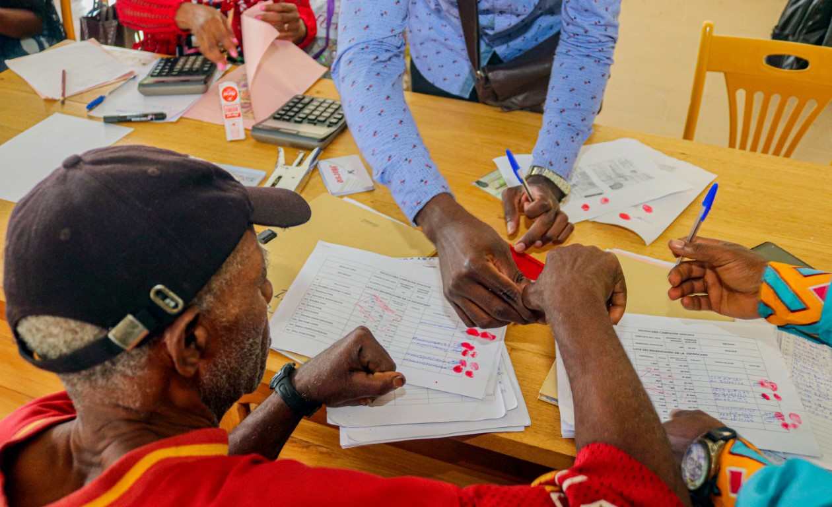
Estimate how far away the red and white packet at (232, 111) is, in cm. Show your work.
Edges: (227, 81), (236, 140)
Actual size across the line of sight ≈ 16.5 cm
Apparent size = √((236 − 227)² + (140 − 81)²) = 60 px
Focal length ≈ 580 px
Depth = focal length × actual size / apparent size = 580 × 16.5 / 60 = 159.5 cm
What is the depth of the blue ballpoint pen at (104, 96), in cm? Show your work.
Edges: (86, 111), (135, 75)
Actual size across the line of sight ≈ 17.9 cm
Apparent size = √((135 − 86)² + (111 − 75)²) = 61 px
Depth = focal length × actual size / apparent size = 580 × 17.9 / 61 = 170.2 cm
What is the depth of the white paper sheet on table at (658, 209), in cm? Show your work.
Edges: (699, 166), (645, 245)
Actual size across the line of sight ≈ 21.6 cm
Apparent size = √((699 − 645)² + (245 − 166)²) = 96 px
Depth = focal length × actual size / apparent size = 580 × 21.6 / 96 = 130.5 cm
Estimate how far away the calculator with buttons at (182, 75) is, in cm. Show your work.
Edges: (139, 81), (214, 78)
Actual size across the line of sight ≈ 22.9 cm
Apparent size = √((214 − 139)² + (81 − 78)²) = 75 px
Depth = focal length × actual size / apparent size = 580 × 22.9 / 75 = 177.1 cm
